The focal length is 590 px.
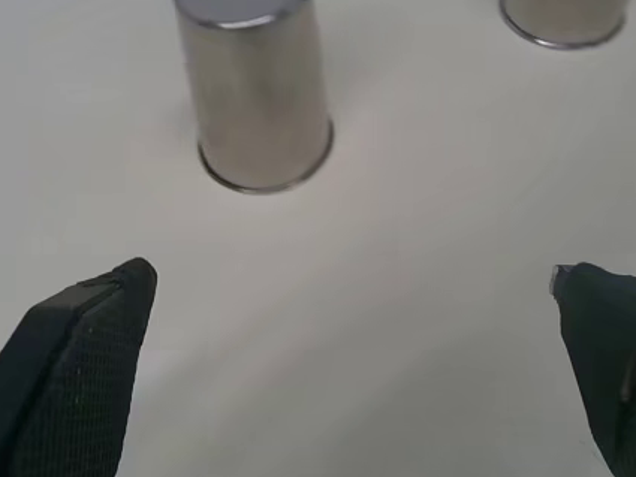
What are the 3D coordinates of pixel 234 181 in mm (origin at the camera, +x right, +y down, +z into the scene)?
(-35, -24, 244)

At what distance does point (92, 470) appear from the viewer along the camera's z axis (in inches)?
2.86

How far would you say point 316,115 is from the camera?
0.236 meters

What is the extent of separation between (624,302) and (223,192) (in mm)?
191

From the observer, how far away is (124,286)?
0.291 feet

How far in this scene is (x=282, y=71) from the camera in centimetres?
20.3

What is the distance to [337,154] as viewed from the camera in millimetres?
255

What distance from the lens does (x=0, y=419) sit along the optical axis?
59 millimetres

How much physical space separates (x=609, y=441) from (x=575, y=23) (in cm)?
24.7

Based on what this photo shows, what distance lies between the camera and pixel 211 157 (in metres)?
0.240

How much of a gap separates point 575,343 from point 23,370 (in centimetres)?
7.8

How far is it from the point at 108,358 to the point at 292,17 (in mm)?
143

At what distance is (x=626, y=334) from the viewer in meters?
0.077

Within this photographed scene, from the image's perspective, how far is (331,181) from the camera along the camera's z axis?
0.249 metres

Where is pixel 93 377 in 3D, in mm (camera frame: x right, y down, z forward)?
(-28, 18, 74)

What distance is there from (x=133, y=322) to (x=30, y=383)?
0.029 metres

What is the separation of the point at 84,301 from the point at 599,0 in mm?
281

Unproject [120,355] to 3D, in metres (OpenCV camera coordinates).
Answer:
(-0.029, 0.017, 0.085)
